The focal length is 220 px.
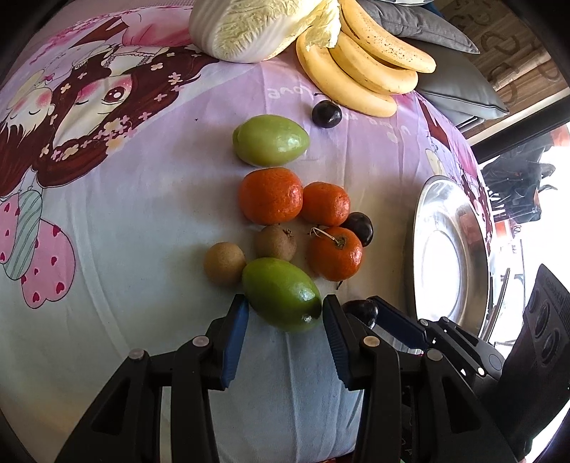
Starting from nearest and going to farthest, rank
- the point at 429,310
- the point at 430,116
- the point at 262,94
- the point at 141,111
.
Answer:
the point at 141,111 < the point at 262,94 < the point at 429,310 < the point at 430,116

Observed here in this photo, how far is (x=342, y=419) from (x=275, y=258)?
15.2 cm

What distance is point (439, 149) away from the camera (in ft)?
0.927

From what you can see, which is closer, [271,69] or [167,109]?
[167,109]

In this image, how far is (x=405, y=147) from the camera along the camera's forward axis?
0.225m

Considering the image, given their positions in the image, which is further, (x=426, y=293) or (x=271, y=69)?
(x=426, y=293)

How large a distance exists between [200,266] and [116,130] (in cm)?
13.0

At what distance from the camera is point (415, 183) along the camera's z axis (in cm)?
21.8

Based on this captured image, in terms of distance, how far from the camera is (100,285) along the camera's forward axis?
0.325 feet

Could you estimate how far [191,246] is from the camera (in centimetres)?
12.6

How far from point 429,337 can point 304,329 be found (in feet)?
0.310

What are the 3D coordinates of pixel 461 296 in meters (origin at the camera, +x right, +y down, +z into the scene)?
(0.259, 0.075, 0.235)

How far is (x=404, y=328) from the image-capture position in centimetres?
13.1

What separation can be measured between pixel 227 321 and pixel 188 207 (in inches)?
3.06

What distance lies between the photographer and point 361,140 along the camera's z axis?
0.200m

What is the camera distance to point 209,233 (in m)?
0.132

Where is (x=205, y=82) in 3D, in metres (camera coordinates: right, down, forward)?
(-0.071, -0.148, 0.148)

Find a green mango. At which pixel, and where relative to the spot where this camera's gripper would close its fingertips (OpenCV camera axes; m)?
[281,293], offset (-0.001, -0.011, -0.025)
